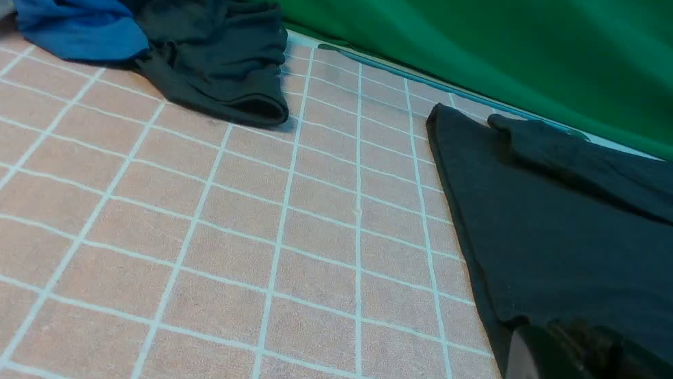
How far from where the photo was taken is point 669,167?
0.654m

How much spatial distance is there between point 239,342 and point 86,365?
0.064 meters

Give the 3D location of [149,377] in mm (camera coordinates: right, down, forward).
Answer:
(-74, 75, 241)

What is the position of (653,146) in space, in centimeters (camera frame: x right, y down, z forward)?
(34.4, -4.7, 68.3)

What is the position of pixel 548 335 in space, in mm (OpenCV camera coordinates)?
(37, 26, 108)

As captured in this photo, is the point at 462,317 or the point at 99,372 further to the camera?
the point at 462,317

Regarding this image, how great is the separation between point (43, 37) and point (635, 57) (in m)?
0.540

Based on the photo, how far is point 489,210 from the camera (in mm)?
449

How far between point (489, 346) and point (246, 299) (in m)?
0.133

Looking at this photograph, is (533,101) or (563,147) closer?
(563,147)

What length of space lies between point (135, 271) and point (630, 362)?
233 millimetres

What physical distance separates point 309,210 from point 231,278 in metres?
0.084

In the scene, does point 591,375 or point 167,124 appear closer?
point 591,375

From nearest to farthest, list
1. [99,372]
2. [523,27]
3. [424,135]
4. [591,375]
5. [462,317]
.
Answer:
[591,375] → [99,372] → [462,317] → [424,135] → [523,27]

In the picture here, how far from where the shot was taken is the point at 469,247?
39.9cm

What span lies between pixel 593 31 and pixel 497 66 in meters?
0.095

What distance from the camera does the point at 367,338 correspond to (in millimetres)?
301

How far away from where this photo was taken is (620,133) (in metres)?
0.676

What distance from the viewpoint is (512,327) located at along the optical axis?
344 millimetres

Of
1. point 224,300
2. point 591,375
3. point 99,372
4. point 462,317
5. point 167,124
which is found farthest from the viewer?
point 167,124

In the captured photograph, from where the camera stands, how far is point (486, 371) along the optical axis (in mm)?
311

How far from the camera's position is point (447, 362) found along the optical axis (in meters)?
0.306

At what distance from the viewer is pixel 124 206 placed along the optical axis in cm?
32.0
